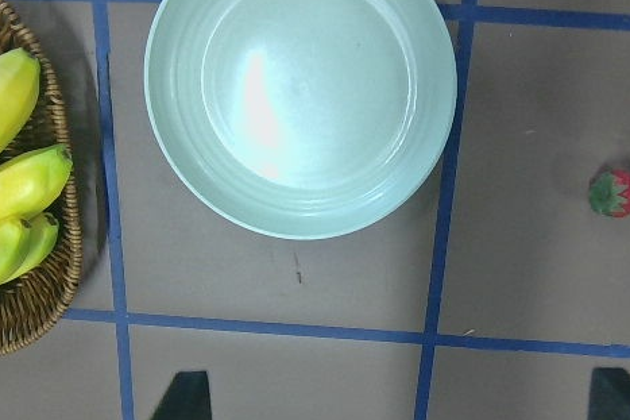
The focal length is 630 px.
[request] If we drive the gripper forward 180 mm, do the fingertips stop short of the point where they'd be even with the strawberry near x=614, y=191? Return a boolean.
[reply] True
[request] Along the horizontal axis, does the plate near x=302, y=69 sit right of the gripper? Return a boolean.
[reply] False
[request] Tell me if the strawberry near x=614, y=191 is on the right or left side of the gripper as shown in the photo.
[reply] Right.
[request] On the screen, to get to the strawberry near x=614, y=191, which vertical direction does the plate near x=302, y=69 need to take?
[reply] Down.
